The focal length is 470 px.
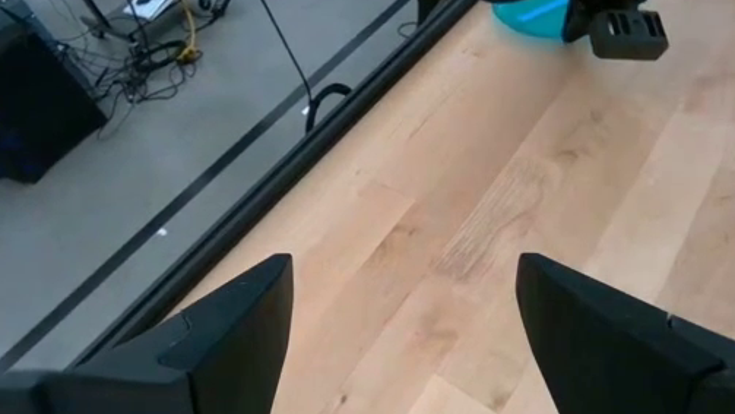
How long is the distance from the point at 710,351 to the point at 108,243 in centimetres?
210.3

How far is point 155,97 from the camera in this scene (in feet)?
8.069

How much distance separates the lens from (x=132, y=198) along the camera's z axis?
6.578 ft

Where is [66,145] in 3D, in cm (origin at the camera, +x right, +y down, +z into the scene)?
(-154.8, -31.5, 238.7)

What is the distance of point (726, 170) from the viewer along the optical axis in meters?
0.356

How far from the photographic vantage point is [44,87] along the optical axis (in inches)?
88.46

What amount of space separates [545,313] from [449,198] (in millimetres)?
310

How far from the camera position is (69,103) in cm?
235.0

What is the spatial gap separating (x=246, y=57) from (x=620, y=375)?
263.0 centimetres

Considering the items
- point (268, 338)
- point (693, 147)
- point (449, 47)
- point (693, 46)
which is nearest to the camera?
point (268, 338)

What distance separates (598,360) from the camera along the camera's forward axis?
0.253ft

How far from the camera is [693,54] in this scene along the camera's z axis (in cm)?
43.9

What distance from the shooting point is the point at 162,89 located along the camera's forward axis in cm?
249.1

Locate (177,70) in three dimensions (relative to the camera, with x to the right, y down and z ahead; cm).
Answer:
(-105.0, -74.9, 257.8)

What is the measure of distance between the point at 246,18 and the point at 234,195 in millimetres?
1407

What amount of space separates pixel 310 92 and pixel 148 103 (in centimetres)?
93.0

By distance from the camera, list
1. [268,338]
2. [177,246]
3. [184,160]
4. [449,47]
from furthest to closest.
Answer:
1. [184,160]
2. [177,246]
3. [449,47]
4. [268,338]

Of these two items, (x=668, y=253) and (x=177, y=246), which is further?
(x=177, y=246)

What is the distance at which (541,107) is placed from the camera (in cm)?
44.0

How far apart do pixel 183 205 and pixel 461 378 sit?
1781mm

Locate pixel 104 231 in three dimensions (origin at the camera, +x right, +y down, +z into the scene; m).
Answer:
(-1.078, 0.102, 1.913)

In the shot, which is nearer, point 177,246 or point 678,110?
point 678,110

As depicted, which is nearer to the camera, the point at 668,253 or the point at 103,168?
the point at 668,253
